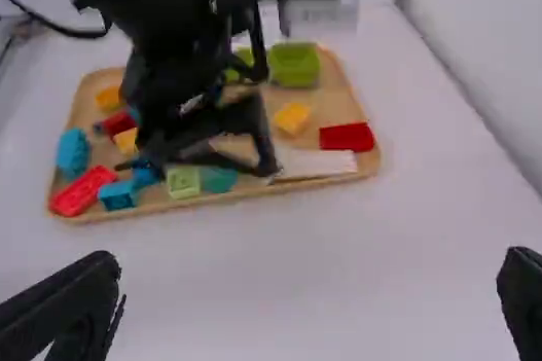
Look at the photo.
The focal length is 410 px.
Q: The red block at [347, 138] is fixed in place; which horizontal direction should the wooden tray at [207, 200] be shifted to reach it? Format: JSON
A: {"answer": "right"}
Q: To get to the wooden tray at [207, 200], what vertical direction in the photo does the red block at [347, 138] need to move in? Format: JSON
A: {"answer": "down"}
